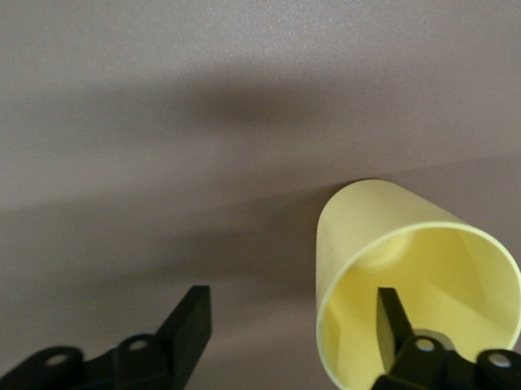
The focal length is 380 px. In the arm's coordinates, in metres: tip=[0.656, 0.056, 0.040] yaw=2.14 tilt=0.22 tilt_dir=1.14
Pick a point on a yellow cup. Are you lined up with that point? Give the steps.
Yellow cup: at (419, 286)
Where the gripper would land: (288, 246)
Offset right in the image ≈ 0.064 m
Offset up in the image ≈ -0.013 m
Image right, in the arm's axes = (cos(yaw), sin(yaw)) = (cos(2.14), sin(2.14)) = (-0.539, 0.842)
Image up, in the arm's axes = (-sin(yaw), cos(yaw)) = (-0.842, -0.539)
Move = offset right × image right + offset up × image up = 0.064 × (-0.539, 0.842) + (-0.013) × (-0.842, -0.539) = (-0.024, 0.061) m
Target = tip + move = (0.656, 0.056) + (-0.024, 0.061) = (0.632, 0.117) m
Distance to move = √((-0.024)² + 0.061²) = 0.066 m
Lined up (within 0.02 m)? 0.066 ≥ 0.02, so no
